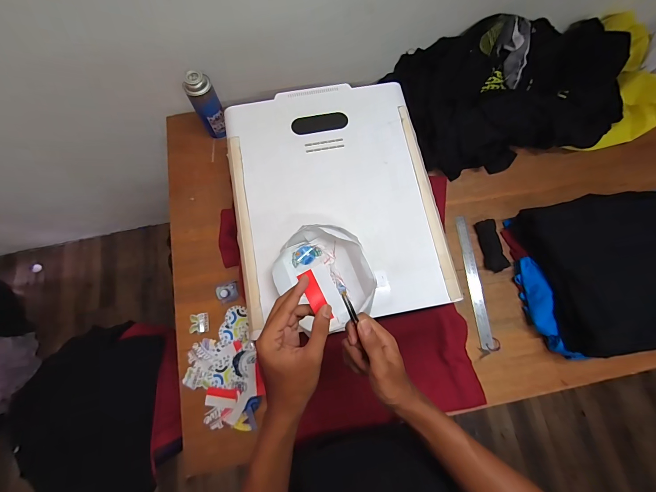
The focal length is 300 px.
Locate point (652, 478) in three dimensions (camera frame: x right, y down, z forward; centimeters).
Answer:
(138.6, 99.4, 129.1)

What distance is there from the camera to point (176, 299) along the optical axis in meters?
0.697

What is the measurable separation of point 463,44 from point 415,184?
458 mm

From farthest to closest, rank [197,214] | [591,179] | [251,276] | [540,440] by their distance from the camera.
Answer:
[540,440], [591,179], [197,214], [251,276]

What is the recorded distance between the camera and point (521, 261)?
718 mm

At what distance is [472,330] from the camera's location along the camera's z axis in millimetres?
704

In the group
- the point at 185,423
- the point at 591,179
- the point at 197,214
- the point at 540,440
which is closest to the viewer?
the point at 185,423

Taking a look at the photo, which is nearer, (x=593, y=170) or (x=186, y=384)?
(x=186, y=384)

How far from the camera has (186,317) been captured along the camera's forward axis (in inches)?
27.26

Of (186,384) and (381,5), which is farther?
(381,5)

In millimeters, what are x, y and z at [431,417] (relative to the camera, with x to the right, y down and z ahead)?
(126, 209, 368)

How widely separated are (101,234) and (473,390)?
70.93 inches

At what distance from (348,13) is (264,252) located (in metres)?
0.745

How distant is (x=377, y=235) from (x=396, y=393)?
0.314 metres

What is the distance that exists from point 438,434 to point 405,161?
1.593 ft

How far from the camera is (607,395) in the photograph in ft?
4.490

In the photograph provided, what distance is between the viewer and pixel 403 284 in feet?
1.892

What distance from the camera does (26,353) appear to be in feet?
4.746

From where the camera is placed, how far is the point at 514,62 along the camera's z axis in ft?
2.483

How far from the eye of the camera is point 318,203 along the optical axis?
621 millimetres

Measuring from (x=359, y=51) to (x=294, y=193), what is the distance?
22.82 inches

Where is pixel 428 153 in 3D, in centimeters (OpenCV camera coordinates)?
(26.2, -24.1, 78.8)
